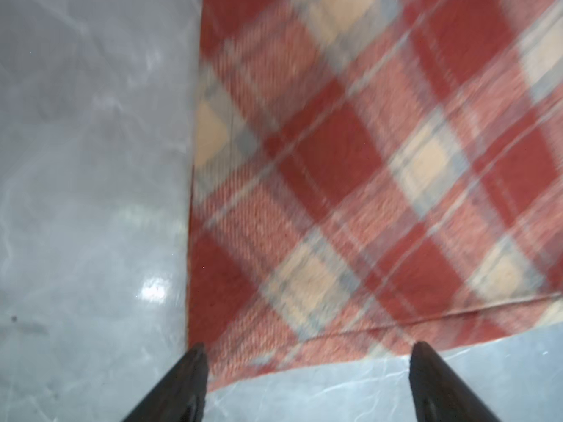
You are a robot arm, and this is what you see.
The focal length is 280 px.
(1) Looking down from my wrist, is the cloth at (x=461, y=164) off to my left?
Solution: no
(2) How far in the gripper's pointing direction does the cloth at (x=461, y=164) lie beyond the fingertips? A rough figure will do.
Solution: Approx. 4 inches.
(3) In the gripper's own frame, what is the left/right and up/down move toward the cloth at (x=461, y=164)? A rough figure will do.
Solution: Right by 4 inches; up by 1 inch.
